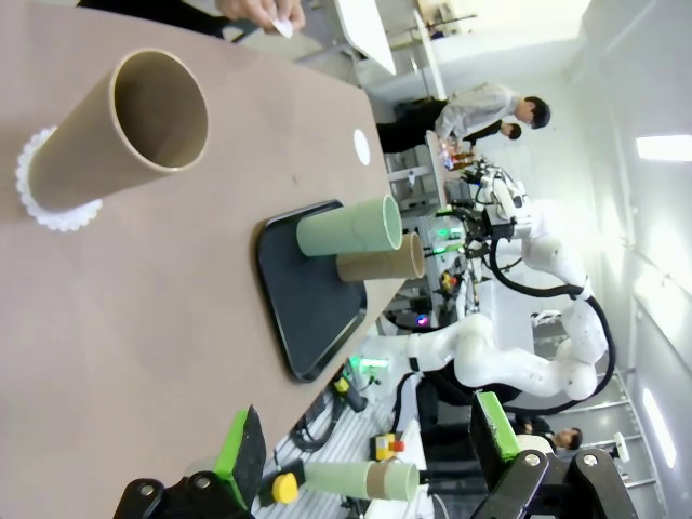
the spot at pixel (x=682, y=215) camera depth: 92 in.
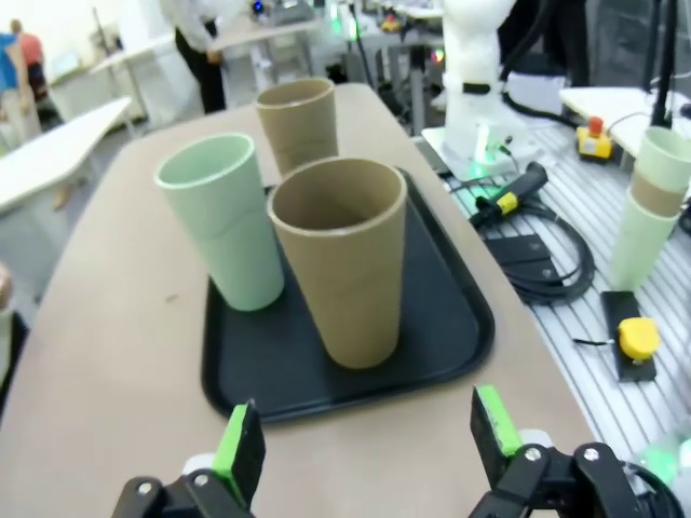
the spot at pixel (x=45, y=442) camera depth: 12 in.
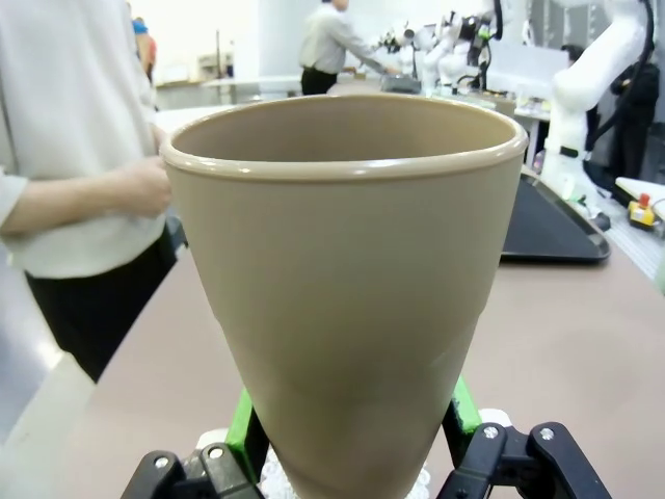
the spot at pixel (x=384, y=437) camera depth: 3 in.
